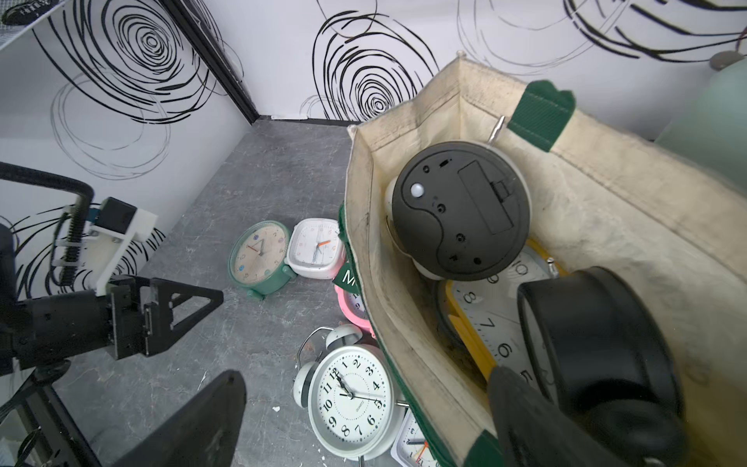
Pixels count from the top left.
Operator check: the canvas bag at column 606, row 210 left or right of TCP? right
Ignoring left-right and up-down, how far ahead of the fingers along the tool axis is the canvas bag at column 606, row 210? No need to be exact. about 105 millimeters
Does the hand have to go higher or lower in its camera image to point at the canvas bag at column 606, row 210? up
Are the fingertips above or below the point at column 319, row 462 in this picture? above
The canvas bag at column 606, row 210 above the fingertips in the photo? yes
